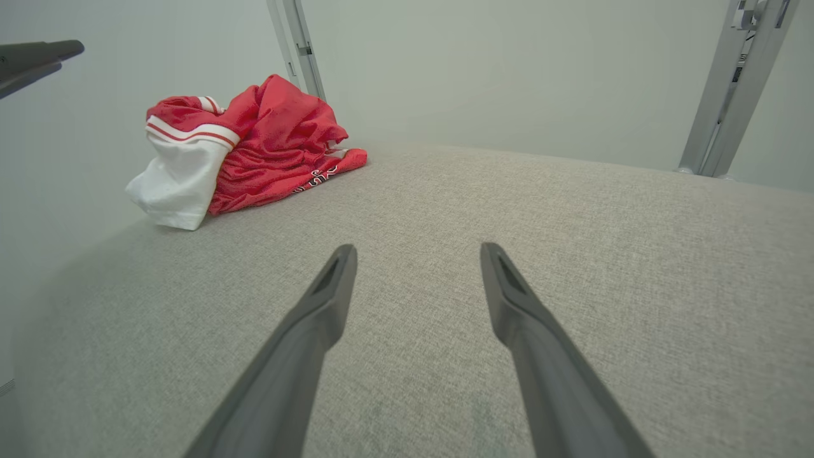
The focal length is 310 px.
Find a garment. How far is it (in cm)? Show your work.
Pixel: (250, 153)
Opposite edges: (132, 180), (332, 110)
Span in pixels = sqrt((332 - 132)^2 + (180 - 110)^2) = 212 px
Real span: about 23.8 cm
Distance from the camera = focal length * real span / span in pixels = 310 * 23.8 / 212 = 34.8 cm
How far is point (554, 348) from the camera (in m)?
0.070
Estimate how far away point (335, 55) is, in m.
0.912
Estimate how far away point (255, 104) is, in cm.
34.5
